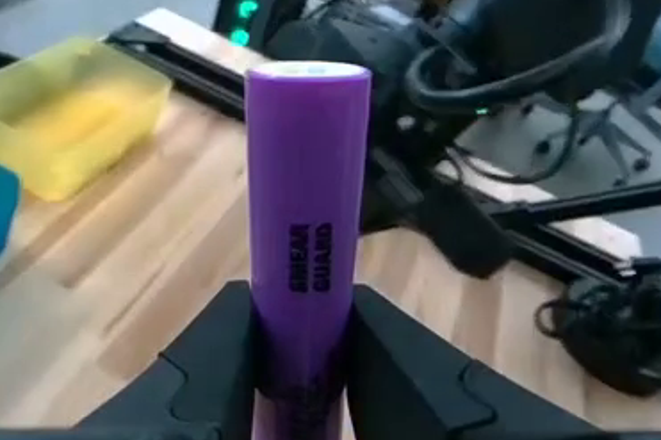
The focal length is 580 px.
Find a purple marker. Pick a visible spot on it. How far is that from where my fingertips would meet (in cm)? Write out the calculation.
Where the fingertips would meet: pixel (306, 317), depth ~ 11.0 cm
Purple marker: pixel (307, 95), depth ~ 7.5 cm
Forward = object depth - fingertip depth = 7.5 - 11.0 = -3.5 cm
Right of the fingertips ~ -0.3 cm
Down from the fingertips ~ -3.5 cm
Total distance = sqrt(forward**2 + right**2 + down**2) = sqrt((-3.5)**2 + (-0.3)**2 + (-3.5)**2) = 5.0 cm
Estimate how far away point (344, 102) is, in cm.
7.6
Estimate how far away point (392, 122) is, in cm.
28.7
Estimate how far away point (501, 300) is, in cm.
63.2
